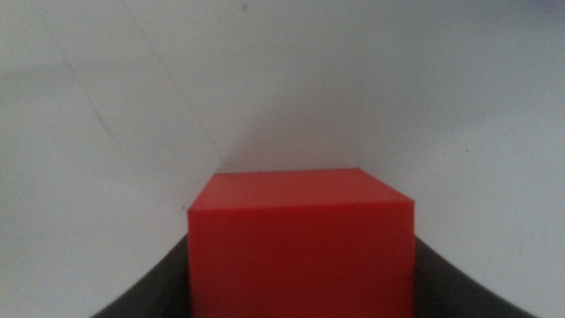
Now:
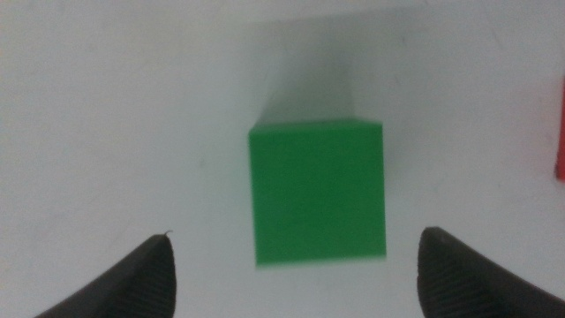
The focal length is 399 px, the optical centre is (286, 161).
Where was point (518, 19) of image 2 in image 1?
[121, 78]
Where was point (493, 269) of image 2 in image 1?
on the gripper
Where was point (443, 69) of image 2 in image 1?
[12, 150]
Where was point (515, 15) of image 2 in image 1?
[115, 72]
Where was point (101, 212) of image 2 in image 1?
out of view
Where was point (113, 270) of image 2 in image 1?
on the gripper
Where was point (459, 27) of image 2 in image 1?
[30, 90]
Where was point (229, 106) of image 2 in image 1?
out of view
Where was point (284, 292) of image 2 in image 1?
out of view
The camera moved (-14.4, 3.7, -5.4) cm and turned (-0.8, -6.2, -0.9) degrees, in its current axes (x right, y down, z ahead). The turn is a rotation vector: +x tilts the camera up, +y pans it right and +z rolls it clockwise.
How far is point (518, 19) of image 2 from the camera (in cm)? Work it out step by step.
In image 1: (121, 78)
Lens distortion: small
Without the rotation = (121, 78) rotated by (0.8, 6.2, 0.9) degrees = (170, 73)
Shift in x = 170 - 518 = -348 px
Pixels from centre = 170 - 286 = -116 px
Depth = (focal length * move right - pixels from centre * move ahead) / shift = (399 * (-14.4) - (-116) * (-5.4)) / (-348) = (-5745.6 - 626.4) / (-348) = -6372 / (-348) = 18.3 cm
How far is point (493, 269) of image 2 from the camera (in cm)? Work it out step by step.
In image 1: it moves with the camera, so can't triangulate
Estimated depth: about 8.9 cm
